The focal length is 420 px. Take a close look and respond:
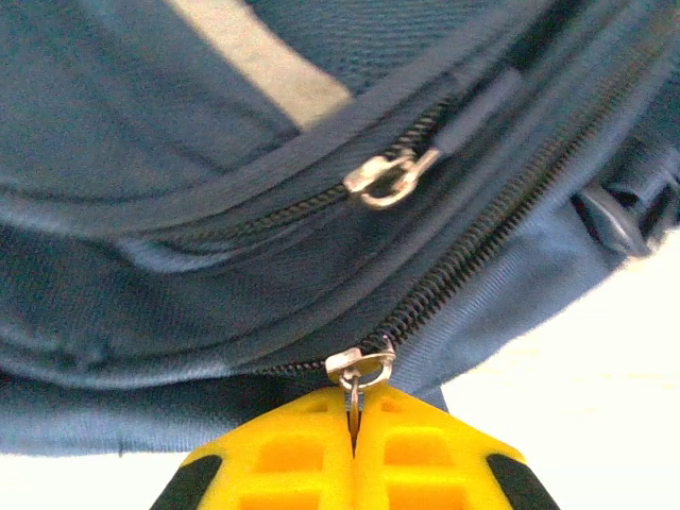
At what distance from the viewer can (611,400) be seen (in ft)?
0.67

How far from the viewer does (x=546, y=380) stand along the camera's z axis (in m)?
0.20

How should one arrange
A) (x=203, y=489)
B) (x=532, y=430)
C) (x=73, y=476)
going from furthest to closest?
1. (x=532, y=430)
2. (x=73, y=476)
3. (x=203, y=489)

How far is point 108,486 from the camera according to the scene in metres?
0.15

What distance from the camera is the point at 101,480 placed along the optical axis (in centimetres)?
15.0

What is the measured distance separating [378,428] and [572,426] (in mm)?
171

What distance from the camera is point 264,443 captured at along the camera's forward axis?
0.07m

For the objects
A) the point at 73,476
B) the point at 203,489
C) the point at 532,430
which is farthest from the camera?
the point at 532,430

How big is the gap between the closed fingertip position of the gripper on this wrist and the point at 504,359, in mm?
125

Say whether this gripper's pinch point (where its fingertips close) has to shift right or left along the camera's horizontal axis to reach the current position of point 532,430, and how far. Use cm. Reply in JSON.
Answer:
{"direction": "right", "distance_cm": 8.6}

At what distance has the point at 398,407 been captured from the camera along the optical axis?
0.259 feet

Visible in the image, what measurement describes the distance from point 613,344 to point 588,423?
4.1 centimetres

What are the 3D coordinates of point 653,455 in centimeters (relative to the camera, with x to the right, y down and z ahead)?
(15.2, 9.9, 20.3)

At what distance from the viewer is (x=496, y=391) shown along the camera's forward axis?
0.628ft

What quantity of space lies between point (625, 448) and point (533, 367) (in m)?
0.06

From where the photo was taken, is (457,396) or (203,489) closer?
(203,489)

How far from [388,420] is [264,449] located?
22 millimetres

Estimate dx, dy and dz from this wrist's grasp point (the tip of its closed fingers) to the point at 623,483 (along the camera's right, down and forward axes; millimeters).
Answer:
(132, 75, 105)

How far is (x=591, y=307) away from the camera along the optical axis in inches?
8.16

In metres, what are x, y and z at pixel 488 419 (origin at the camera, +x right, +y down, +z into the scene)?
(0.065, 0.075, 0.189)

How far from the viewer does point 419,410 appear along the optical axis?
0.253ft

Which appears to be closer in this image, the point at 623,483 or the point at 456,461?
the point at 456,461

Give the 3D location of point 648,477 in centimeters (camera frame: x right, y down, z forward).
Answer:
(14.8, 10.8, 20.1)

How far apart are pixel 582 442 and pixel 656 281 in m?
0.09

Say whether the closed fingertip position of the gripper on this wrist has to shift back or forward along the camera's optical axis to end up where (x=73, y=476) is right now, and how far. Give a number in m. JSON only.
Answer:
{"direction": "forward", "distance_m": 0.057}

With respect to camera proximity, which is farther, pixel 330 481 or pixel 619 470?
pixel 619 470
